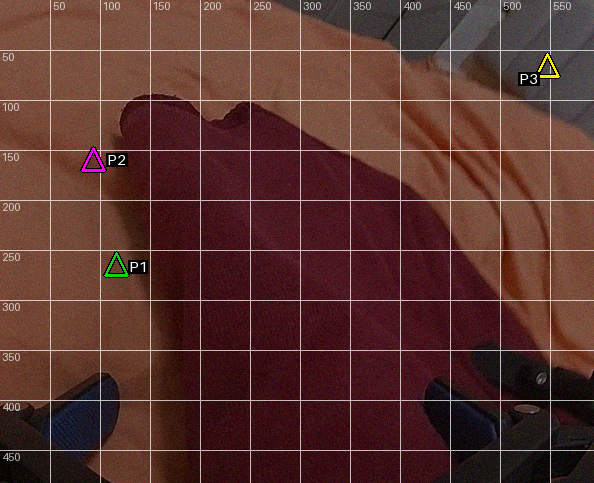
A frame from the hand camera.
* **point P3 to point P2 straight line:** 140.3 cm
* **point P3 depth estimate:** 121.0 cm
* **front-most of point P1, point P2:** Point P1
